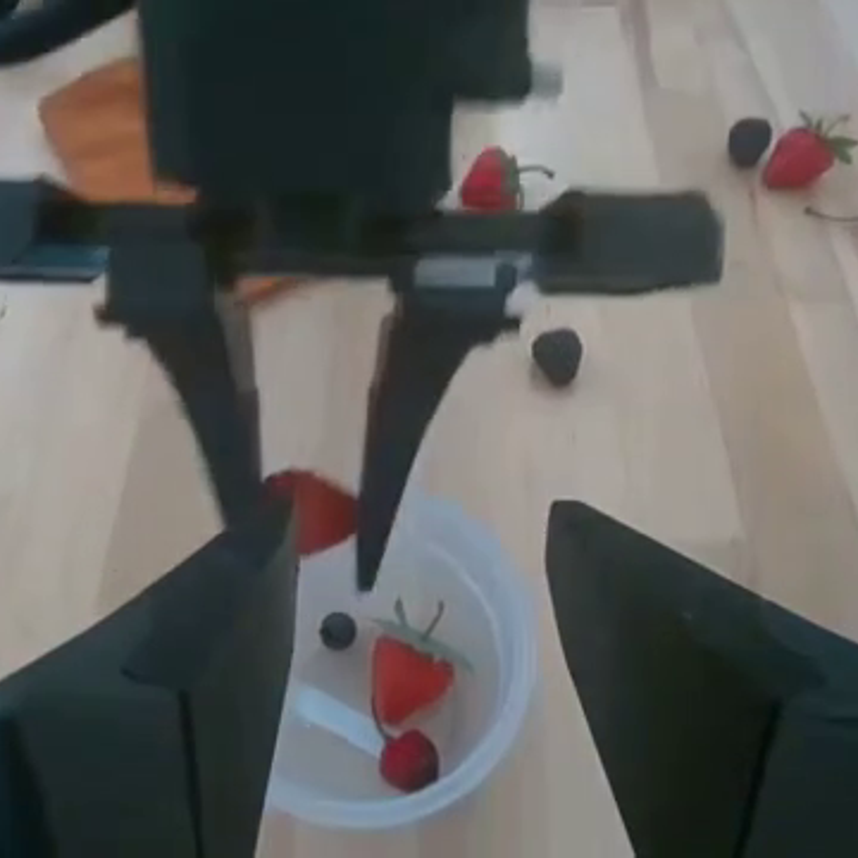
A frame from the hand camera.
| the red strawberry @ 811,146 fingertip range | 439 millimeters |
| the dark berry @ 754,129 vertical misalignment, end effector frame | 60 millimeters up |
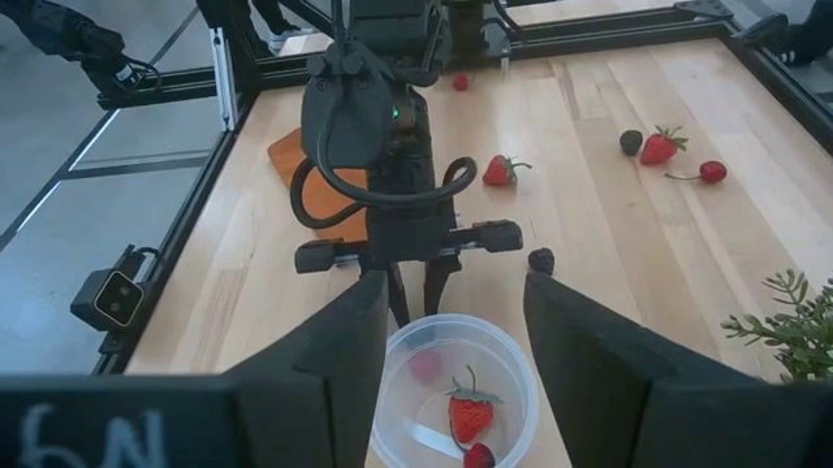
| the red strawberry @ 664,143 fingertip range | 442 millimeters |
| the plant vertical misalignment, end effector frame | 56 millimeters down |
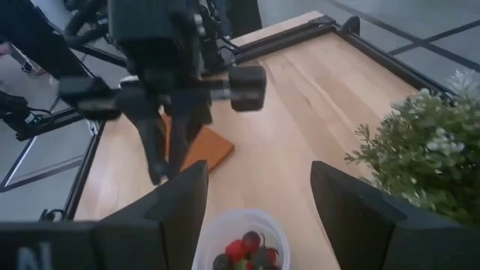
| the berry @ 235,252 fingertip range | 229 millimeters |
